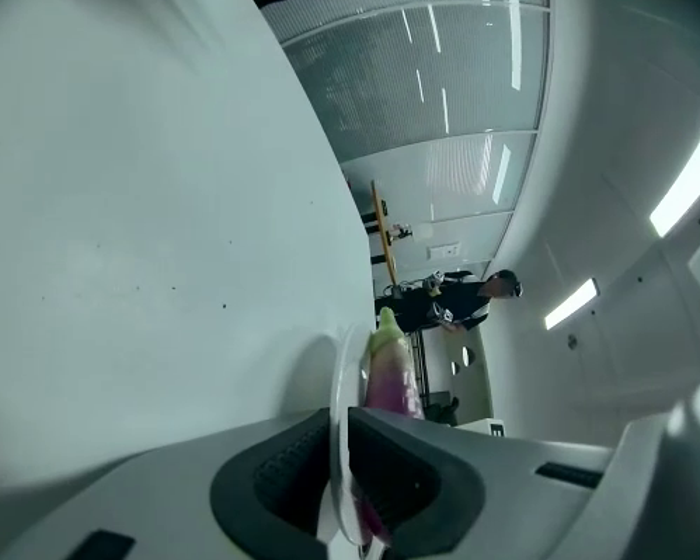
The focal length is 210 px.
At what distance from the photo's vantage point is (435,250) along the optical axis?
2857 millimetres

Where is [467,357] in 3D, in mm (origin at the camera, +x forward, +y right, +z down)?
(3517, 2222, 1391)

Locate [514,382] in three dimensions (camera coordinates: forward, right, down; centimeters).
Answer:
(284.7, 282.9, 165.4)

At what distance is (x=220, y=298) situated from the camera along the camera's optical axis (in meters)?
0.074

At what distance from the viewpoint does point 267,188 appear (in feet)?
0.401

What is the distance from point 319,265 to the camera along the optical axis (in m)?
0.177

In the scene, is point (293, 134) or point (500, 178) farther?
point (500, 178)

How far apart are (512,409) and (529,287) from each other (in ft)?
7.010

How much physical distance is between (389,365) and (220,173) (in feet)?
0.516

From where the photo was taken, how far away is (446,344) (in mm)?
3767

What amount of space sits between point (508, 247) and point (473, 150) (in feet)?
5.728

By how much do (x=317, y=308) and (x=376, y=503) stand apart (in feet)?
0.414

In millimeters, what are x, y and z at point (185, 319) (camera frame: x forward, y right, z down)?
(57, -53, 12)

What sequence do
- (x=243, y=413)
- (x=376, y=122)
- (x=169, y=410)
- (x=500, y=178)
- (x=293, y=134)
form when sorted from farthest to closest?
1. (x=500, y=178)
2. (x=376, y=122)
3. (x=293, y=134)
4. (x=243, y=413)
5. (x=169, y=410)

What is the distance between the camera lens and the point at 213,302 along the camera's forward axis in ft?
0.230

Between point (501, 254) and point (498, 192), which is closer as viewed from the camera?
point (498, 192)

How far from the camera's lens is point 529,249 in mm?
2696

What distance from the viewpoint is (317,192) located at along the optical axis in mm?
211

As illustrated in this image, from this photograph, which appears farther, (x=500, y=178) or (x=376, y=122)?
(x=500, y=178)

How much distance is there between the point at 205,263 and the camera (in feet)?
0.230

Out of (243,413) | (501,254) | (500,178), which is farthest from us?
(501,254)

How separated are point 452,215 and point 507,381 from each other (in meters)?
2.915

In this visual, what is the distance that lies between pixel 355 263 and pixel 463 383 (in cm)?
420.2
